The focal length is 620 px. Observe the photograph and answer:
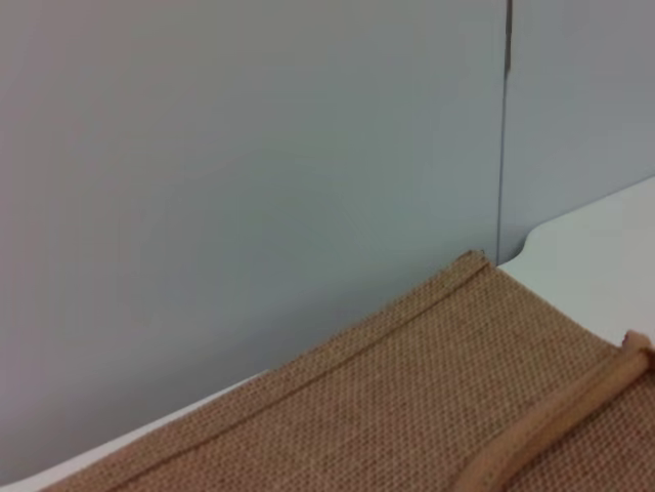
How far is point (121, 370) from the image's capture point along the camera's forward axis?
0.317 meters

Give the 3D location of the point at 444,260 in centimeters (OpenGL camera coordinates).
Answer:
(8.1, -0.8, -40.7)

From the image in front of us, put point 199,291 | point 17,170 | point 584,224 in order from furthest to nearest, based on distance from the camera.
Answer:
point 584,224 → point 199,291 → point 17,170

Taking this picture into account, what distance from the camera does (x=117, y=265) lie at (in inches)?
11.67

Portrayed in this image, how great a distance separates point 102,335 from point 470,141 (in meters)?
0.239

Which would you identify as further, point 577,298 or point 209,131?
point 577,298

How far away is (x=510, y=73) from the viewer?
0.387 meters

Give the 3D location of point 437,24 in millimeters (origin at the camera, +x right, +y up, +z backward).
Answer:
(64, 124, -346)

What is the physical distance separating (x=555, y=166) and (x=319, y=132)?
19.5 cm

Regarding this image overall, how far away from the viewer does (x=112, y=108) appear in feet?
0.886

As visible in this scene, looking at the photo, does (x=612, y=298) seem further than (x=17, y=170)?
Yes

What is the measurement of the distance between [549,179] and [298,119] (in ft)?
0.680

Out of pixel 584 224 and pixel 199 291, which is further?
pixel 584 224

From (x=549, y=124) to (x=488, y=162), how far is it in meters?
0.056

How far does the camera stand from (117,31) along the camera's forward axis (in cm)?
26.1

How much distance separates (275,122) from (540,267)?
19.5 cm

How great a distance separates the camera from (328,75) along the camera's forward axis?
319 millimetres

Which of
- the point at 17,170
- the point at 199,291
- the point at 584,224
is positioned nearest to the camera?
the point at 17,170

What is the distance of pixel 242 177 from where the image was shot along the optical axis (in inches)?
12.27

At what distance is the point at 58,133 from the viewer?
264mm

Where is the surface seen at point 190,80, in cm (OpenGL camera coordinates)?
(-5.9, 7.6, -28.3)

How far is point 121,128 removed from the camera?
275 mm

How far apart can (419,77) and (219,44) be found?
12.0 centimetres
